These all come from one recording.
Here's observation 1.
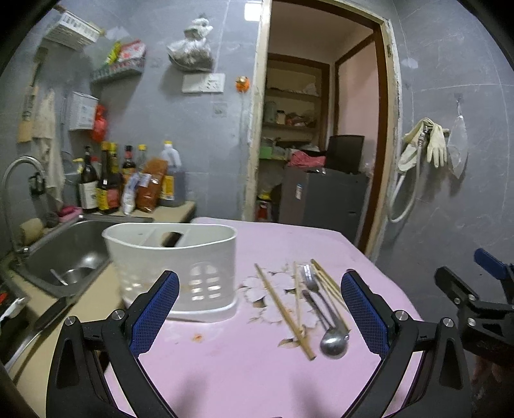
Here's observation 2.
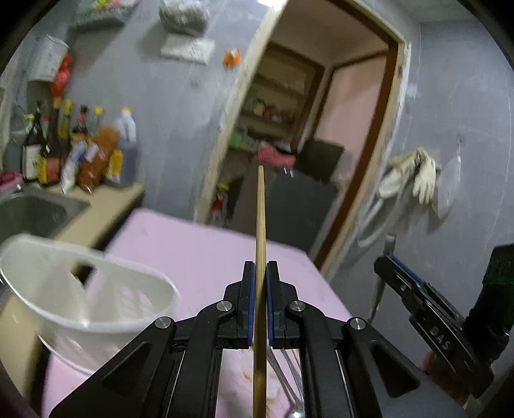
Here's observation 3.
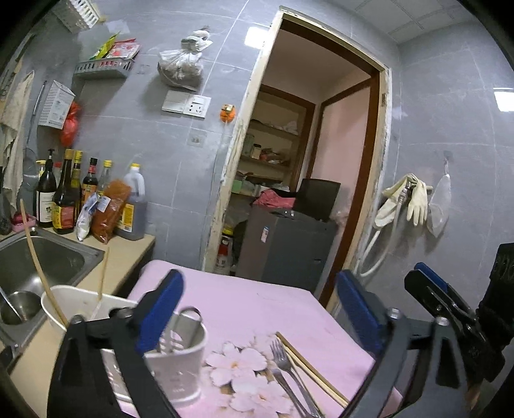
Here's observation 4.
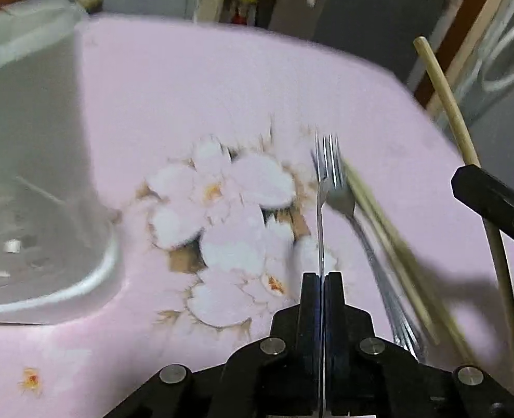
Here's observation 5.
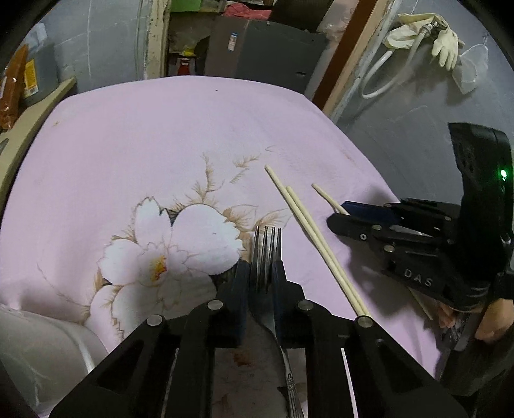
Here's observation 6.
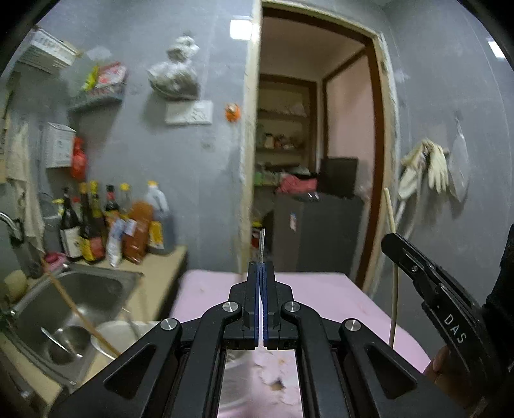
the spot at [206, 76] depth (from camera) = 588 mm
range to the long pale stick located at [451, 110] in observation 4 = 132 mm
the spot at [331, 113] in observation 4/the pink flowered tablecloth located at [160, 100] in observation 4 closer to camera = the pink flowered tablecloth located at [160, 100] in observation 4
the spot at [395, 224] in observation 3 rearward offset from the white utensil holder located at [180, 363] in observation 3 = 619 mm
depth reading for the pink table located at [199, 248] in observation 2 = 397 mm
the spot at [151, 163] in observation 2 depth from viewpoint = 584 mm
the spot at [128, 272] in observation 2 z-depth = 137 mm
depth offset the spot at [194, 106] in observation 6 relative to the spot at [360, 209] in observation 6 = -644 mm
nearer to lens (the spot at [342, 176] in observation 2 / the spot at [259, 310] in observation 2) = the spot at [259, 310] in observation 2
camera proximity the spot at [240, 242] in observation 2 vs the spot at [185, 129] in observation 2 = the spot at [240, 242] in observation 2
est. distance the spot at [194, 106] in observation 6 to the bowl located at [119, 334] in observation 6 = 702 mm
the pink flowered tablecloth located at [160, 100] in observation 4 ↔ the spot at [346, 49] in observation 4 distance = 973 mm
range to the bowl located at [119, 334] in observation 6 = 165 mm
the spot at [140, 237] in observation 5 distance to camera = 113 mm
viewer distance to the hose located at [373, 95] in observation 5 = 569 mm
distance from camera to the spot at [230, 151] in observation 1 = 756 mm
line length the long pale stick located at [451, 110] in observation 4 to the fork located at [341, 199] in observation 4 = 110 mm
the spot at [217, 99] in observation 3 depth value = 626 mm
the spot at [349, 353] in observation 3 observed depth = 299 mm
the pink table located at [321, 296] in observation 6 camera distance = 453 mm
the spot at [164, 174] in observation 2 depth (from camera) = 614 mm
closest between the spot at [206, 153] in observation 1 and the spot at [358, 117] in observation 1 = the spot at [206, 153] in observation 1
